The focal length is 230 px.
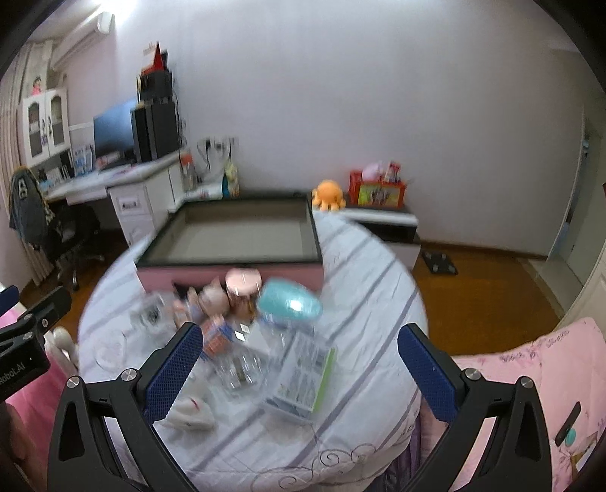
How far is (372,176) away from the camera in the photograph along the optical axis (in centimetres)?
126.6

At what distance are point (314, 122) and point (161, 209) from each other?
3.454 feet

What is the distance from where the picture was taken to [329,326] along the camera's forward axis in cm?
28.2

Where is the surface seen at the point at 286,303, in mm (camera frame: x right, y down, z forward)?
(-13, 47, 245)

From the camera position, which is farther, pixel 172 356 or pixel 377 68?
pixel 377 68

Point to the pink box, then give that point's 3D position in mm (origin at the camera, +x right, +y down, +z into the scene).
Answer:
(227, 271), at (-94, 15, 300)

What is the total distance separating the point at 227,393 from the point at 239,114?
1.495 metres

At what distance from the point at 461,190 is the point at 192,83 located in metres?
2.052

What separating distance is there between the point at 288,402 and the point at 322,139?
1.446 m

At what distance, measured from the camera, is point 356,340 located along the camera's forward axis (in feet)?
0.864

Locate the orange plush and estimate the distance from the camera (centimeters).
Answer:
[328,195], 122.8 centimeters

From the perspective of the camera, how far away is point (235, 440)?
16.3 centimetres

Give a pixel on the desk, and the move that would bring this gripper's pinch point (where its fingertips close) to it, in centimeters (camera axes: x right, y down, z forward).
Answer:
(114,178), offset (-102.0, -48.5, 80.4)

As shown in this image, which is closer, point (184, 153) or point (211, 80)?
point (211, 80)

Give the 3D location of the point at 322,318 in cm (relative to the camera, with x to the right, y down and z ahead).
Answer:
(3.0, 7.5, 29.2)

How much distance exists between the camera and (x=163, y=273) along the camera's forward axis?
0.296 meters

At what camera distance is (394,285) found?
13.40 inches

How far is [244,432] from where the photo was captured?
0.563 ft

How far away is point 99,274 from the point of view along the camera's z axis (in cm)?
135.4

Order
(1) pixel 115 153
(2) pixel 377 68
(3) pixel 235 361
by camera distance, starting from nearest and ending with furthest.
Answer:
(3) pixel 235 361 < (2) pixel 377 68 < (1) pixel 115 153
